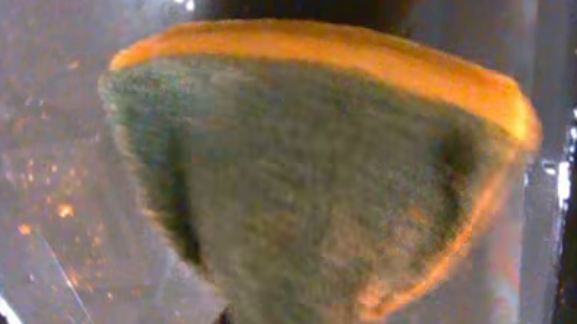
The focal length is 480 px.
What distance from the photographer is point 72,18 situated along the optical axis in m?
0.105

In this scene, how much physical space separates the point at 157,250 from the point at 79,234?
0.023 m

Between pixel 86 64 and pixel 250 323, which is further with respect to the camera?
pixel 86 64

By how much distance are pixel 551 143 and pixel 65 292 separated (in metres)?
0.147

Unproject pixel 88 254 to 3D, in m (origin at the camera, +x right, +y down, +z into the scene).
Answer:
(-0.060, 0.028, 0.142)

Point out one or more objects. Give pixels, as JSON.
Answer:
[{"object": "sponge", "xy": [314, 161]}]

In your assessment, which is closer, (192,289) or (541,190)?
(541,190)

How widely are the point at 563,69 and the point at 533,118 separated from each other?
0.012 m

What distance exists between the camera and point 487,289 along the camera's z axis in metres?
0.141

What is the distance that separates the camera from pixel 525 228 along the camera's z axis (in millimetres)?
127

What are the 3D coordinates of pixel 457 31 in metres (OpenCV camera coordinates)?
(0.036, -0.028, 0.101)

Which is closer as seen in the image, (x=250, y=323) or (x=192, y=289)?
(x=250, y=323)

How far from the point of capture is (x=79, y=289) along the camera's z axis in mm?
150

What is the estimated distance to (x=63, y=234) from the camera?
0.138m

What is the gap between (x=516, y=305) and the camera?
0.143m

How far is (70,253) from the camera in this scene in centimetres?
14.2

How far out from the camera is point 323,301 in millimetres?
68
